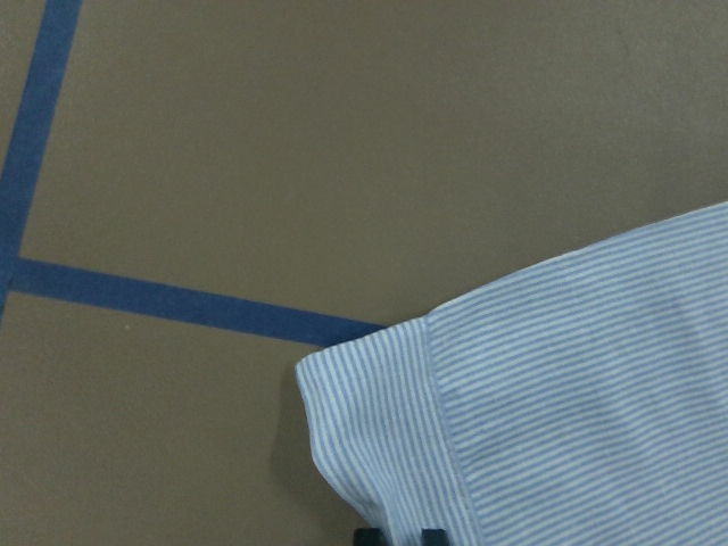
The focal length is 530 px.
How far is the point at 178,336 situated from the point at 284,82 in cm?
8.6

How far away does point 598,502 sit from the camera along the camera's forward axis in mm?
167

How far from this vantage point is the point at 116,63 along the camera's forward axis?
6.36 inches

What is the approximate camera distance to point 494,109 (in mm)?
179

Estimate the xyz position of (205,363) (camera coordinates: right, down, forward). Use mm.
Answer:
(-48, 26, 159)

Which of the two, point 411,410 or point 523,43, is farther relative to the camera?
point 523,43

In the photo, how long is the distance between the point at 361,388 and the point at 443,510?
4.3 cm

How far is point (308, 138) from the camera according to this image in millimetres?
169

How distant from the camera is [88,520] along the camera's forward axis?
15.1cm

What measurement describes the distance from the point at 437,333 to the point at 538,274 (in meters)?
0.04

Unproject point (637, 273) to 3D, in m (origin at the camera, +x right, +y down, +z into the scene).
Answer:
(0.093, -0.001, 0.180)

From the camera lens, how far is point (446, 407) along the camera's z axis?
0.533 ft

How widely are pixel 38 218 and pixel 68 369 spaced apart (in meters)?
0.04

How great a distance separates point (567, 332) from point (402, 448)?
0.07 metres

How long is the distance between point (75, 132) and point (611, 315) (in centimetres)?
17.9

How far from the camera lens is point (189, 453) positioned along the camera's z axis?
0.16 meters

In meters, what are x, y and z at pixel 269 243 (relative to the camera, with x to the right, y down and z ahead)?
(-0.030, -0.010, 0.164)

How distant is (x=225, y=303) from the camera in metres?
0.16

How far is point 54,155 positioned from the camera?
6.18 inches
